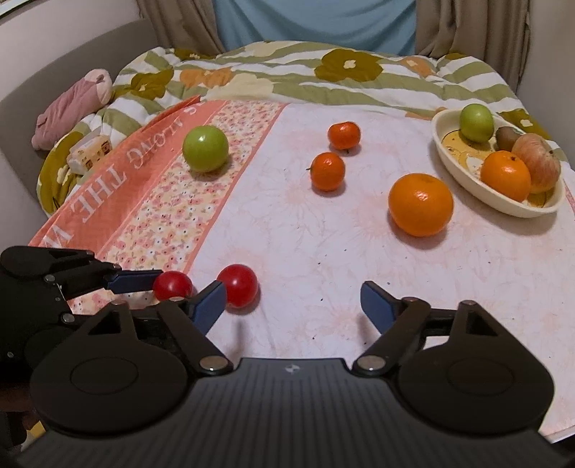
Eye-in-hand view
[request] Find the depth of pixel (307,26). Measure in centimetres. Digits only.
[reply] 121.5
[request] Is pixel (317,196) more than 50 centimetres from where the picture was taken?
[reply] no
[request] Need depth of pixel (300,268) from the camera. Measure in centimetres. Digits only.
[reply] 21.3
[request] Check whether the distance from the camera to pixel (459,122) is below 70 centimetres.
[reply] yes
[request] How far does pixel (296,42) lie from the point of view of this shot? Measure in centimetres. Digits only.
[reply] 103.1
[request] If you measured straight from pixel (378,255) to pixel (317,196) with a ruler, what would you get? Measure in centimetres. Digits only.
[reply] 8.5
